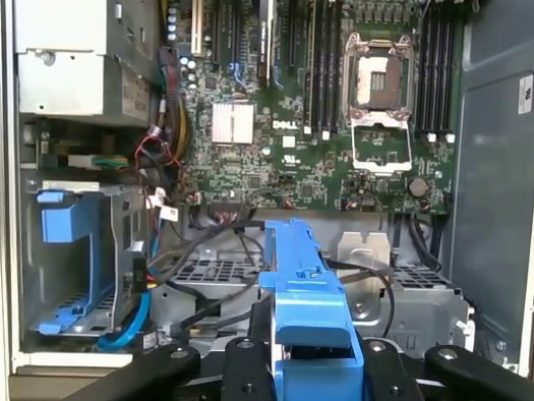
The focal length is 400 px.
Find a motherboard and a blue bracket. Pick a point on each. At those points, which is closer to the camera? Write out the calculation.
Motherboard: at (318, 52), depth ≈ 43.8 cm
Blue bracket: at (318, 391), depth ≈ 10.1 cm
Comparison: 10.1 < 43.8
Closer: blue bracket
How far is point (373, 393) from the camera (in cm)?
9.1
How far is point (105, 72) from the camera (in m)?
0.300
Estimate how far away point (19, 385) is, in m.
0.311
